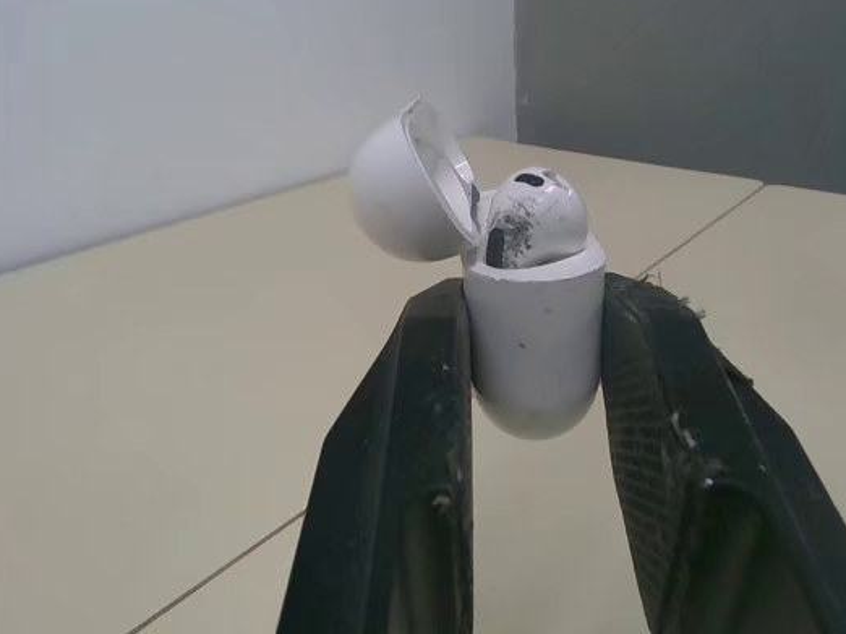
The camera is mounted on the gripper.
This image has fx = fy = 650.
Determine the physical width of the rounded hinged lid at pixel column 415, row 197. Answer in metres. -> Something like 0.017 m.
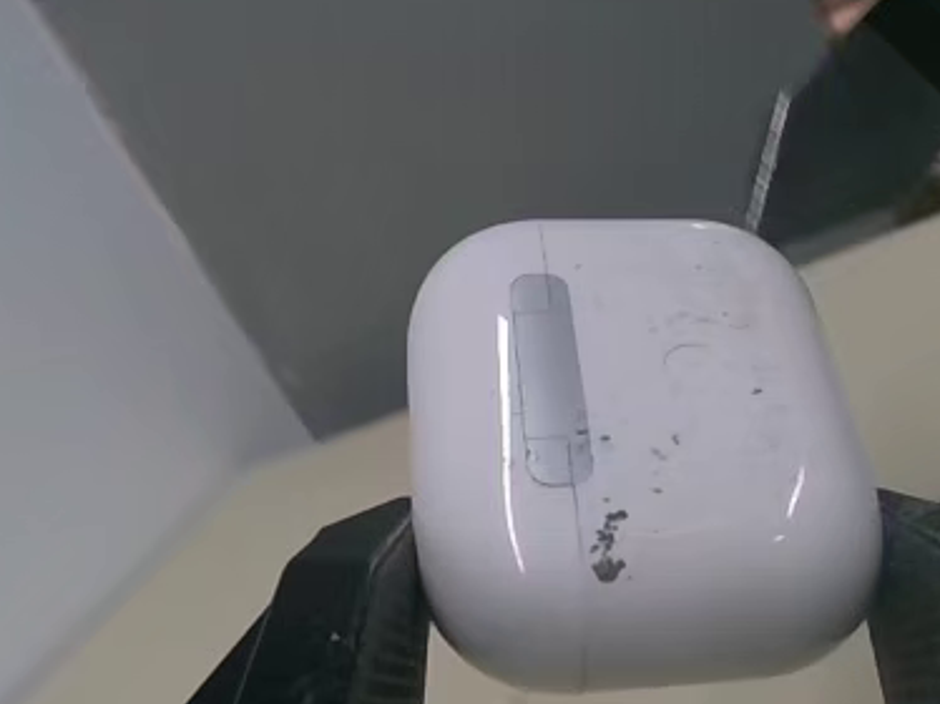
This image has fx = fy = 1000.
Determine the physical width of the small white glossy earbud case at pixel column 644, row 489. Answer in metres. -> Something like 0.041 m.
